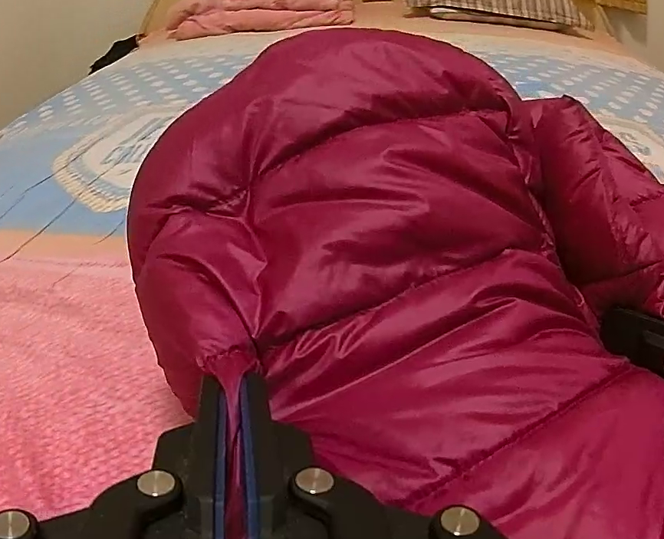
1. At what distance from the camera does pixel (322, 512) appear? Round it.
0.07 m
2. Based on this photo, what's the distance between pixel (322, 512) and pixel (517, 358)? Round it.
0.09 m
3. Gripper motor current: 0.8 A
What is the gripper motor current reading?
0.8 A
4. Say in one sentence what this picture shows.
A black gripper pinches the edge of a shiny magenta puffer garment above a bed.
5. distance from camera to the magenta puffer jacket near (375, 274)? Round it.
0.15 m
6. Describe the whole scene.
A puffy magenta quilted garment fills much of the view, with its edge held between the jaws of a black gripper at the bottom. Behind it is a bed with a pink and blue cover that has white dots on the blue part. At the far end of the bed are a folded pink item and a checked pillow or cushion.
7. Is pixel (393, 320) nearer to the point the photo was taken from than pixel (483, 195)?
yes
